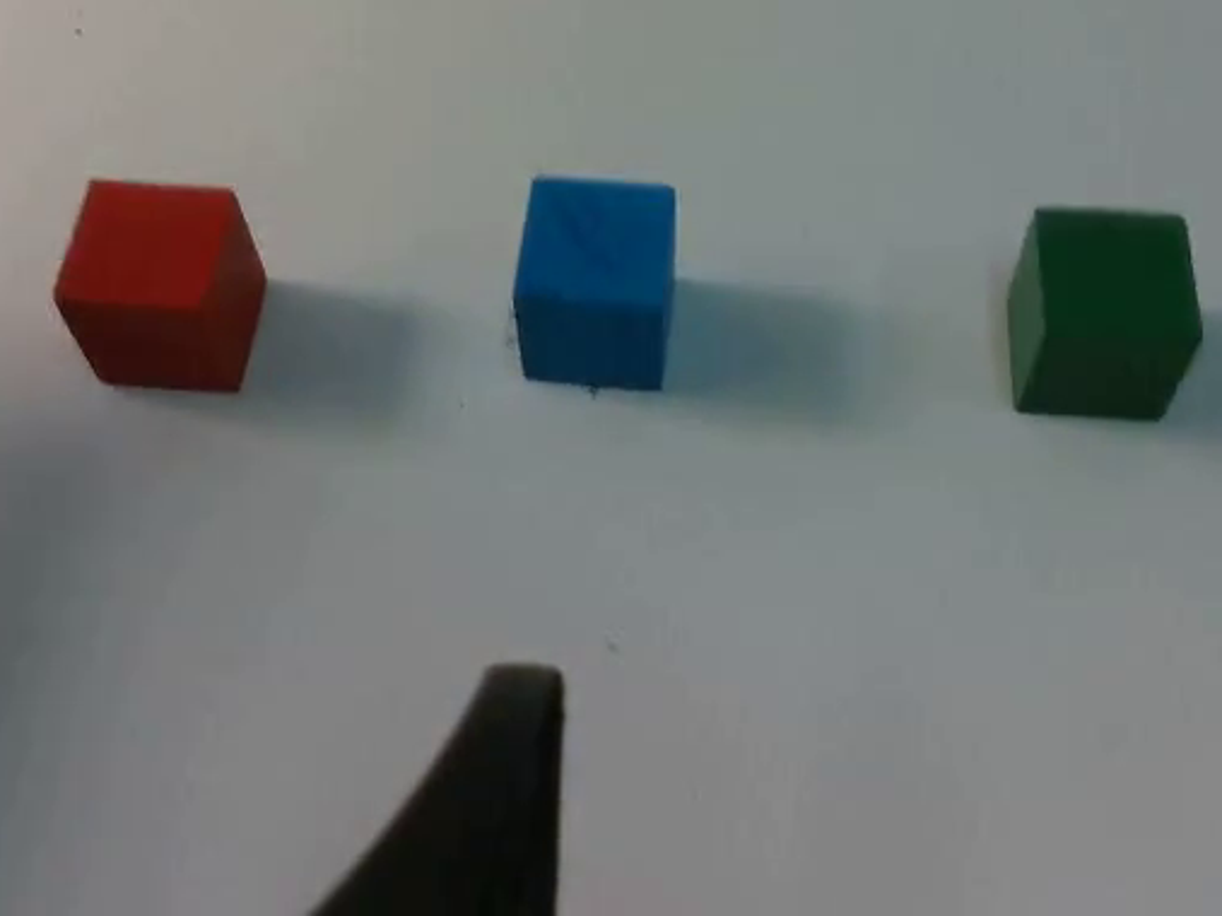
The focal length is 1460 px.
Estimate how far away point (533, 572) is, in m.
0.47
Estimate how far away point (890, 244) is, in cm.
54.3
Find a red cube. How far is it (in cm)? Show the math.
Position in the image: (160, 283)
Edges: (60, 279), (264, 293)
Size in pixels = √((264 − 60)² + (293 − 279)²) = 204 px
True size ≈ 7.1 cm
Distance from the camera = focal length × true size ÷ size in pixels = 1460 × 7.1 ÷ 204 = 50.8 cm
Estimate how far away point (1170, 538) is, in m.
0.48
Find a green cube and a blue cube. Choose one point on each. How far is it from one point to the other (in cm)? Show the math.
Green cube: pixel (1102, 290), depth ≈ 47.0 cm
Blue cube: pixel (594, 263), depth ≈ 47.7 cm
Gap across the image ≈ 16.2 cm
Depth gap = 47.7 − 47.0 = 0.7 cm
Straight-line distance = √(gap across the image² + depth gap²) = √(16.2² + 0.7²) = 16.2 cm
